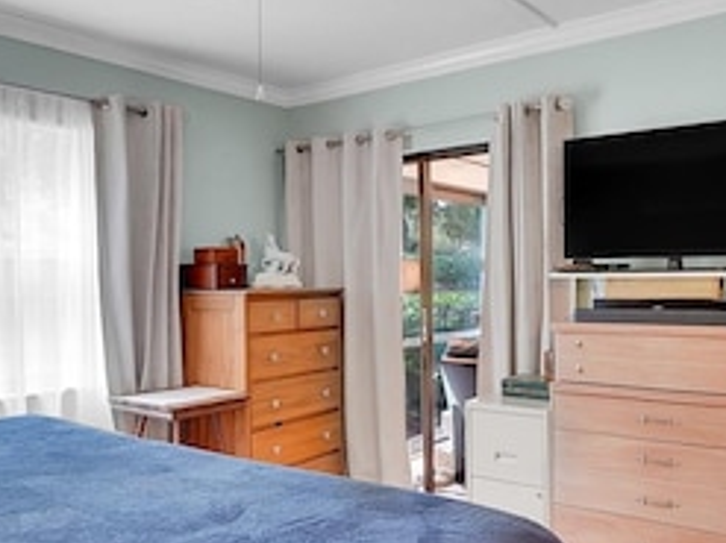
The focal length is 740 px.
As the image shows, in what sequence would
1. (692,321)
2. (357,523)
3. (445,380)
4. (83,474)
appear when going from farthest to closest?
(445,380)
(692,321)
(83,474)
(357,523)

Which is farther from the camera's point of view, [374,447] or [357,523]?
[374,447]

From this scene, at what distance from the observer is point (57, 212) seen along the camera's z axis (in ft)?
11.6

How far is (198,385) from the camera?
13.3ft

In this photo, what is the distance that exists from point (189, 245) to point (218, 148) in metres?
0.62

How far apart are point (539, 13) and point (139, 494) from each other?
264 cm

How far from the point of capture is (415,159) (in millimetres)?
4354

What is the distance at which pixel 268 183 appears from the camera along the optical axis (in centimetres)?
473

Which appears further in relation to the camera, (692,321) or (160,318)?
(160,318)

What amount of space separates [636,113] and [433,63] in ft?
3.83

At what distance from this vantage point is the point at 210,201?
4.33 metres

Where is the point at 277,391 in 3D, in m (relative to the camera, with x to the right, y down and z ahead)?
(-0.49, 0.67, 4.03)

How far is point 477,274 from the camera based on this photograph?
14.5ft

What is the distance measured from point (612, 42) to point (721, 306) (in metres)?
1.39

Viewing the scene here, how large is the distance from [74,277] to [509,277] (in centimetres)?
220

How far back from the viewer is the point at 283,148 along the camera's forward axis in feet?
15.7

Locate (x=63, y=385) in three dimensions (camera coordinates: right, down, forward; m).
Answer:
(-1.48, 0.57, 3.53)

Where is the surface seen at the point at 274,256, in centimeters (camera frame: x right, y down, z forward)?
(-53, -8, 427)

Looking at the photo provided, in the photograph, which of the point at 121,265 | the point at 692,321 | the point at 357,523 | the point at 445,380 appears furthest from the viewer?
the point at 445,380

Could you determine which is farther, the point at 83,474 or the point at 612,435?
the point at 612,435

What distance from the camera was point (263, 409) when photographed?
155 inches

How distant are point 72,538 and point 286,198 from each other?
355cm

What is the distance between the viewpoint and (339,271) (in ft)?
14.9
